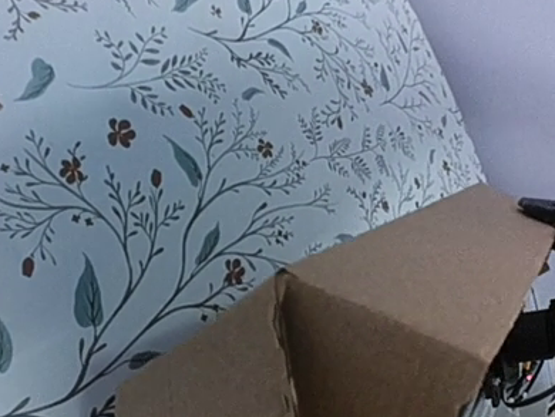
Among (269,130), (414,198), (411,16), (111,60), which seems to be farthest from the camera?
(411,16)

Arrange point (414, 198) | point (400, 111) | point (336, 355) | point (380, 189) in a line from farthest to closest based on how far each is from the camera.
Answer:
point (400, 111)
point (414, 198)
point (380, 189)
point (336, 355)

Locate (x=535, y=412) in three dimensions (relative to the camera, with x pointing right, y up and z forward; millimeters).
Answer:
(411, -302, 640)

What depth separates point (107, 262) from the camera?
0.682ft

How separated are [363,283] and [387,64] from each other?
0.444m

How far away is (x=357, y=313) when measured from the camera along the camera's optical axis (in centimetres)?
9.5

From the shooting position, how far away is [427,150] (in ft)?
1.688

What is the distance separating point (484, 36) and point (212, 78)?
52.1 cm

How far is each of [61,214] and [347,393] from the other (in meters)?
0.154

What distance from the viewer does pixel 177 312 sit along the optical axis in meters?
0.228

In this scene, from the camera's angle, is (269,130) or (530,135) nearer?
(269,130)

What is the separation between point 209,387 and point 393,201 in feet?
1.093

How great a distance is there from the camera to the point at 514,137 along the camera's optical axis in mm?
664

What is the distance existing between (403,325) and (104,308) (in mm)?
151

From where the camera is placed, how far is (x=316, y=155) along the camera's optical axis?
351 mm

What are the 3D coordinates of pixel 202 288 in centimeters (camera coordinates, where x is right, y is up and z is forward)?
(-3.8, -4.1, 24.4)

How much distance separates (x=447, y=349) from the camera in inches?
3.31

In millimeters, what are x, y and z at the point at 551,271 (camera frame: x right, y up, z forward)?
(453, -93, 711)

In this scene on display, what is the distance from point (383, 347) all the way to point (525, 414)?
66.2 cm

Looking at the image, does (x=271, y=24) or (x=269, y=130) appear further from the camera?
(x=271, y=24)

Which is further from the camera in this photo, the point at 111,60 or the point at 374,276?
the point at 111,60

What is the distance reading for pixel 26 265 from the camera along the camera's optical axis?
0.587 feet

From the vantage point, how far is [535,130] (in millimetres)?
642
